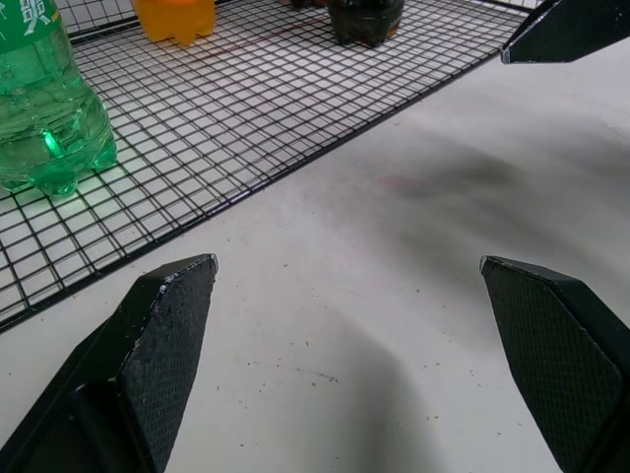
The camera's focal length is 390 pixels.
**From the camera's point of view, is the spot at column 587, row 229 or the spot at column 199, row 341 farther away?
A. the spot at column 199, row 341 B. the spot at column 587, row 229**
B.

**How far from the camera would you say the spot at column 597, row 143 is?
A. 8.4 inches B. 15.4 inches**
A.

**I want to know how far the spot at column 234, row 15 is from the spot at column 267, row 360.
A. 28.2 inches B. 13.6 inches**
B.

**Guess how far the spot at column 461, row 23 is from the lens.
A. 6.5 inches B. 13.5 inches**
B.

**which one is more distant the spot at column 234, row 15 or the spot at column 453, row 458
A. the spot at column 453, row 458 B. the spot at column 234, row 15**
B.

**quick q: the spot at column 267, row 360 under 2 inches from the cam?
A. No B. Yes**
A.

